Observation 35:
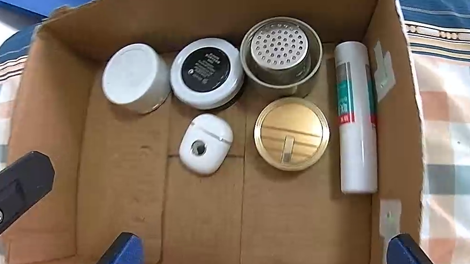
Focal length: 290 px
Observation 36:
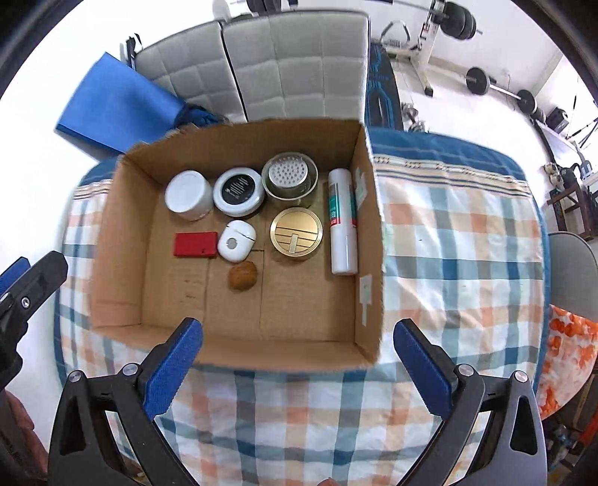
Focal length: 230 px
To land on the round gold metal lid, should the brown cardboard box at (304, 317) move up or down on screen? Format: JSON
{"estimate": "up"}
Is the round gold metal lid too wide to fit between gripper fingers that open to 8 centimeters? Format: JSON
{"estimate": false}
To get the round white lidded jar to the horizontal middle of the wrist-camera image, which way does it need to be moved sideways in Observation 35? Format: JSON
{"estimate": "right"}
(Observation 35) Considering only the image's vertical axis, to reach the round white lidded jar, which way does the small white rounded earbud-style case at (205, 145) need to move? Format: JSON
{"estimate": "up"}
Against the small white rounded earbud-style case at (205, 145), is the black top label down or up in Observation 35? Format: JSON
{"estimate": "up"}
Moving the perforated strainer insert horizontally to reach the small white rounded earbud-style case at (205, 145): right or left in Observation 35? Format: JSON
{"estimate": "left"}
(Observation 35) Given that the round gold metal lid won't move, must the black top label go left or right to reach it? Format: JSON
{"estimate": "right"}
